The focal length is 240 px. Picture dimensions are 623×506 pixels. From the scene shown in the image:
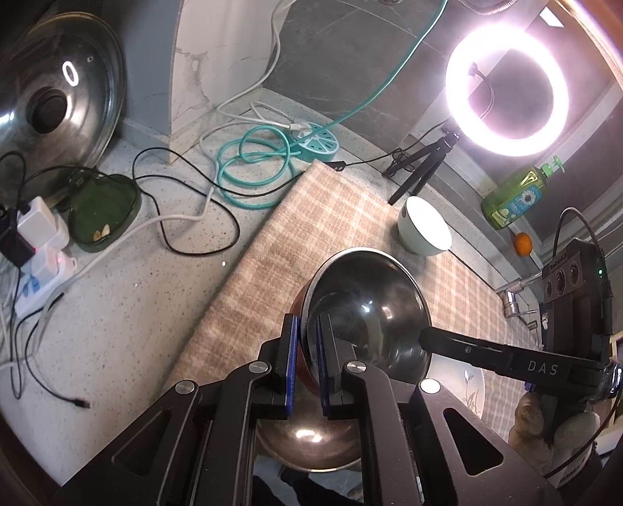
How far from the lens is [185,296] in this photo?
0.265 meters

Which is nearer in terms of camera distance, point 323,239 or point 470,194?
point 323,239

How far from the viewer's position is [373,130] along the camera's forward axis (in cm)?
47.2

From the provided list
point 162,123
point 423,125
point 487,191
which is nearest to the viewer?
point 162,123

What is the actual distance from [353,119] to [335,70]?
124 millimetres

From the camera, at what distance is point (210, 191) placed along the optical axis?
0.331m

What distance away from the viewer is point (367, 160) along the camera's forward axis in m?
0.524

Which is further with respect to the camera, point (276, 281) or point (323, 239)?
point (323, 239)

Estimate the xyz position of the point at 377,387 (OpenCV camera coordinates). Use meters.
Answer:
(0.023, 0.041, 0.067)

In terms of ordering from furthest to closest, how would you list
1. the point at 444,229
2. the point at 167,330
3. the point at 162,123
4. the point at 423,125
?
the point at 423,125 > the point at 444,229 > the point at 162,123 > the point at 167,330

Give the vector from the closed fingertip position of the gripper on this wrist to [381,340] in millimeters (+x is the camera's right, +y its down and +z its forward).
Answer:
(59, 30, 46)

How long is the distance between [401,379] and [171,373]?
0.216 meters

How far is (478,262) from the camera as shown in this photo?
550 millimetres

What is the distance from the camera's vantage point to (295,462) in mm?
158

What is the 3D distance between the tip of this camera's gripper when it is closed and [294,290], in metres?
0.161

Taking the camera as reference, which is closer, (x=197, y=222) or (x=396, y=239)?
(x=197, y=222)

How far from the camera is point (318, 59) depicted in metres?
0.378

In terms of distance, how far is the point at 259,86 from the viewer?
1.482 ft

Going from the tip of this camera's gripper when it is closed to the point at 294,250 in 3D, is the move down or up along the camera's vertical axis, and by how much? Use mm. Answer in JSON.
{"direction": "up", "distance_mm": 45}

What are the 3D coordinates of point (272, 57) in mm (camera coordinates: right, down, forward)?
(-78, -452, 394)

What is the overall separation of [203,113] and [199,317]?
0.351 metres

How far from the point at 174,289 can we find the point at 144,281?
0.044 meters

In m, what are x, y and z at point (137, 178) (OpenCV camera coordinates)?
(-0.251, -0.119, 0.275)

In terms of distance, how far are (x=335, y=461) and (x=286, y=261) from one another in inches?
9.42

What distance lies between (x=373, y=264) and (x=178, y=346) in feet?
0.754

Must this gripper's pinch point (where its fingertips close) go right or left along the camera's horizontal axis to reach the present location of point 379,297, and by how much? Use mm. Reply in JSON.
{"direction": "right", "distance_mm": 58}

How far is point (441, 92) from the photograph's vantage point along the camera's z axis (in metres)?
0.337
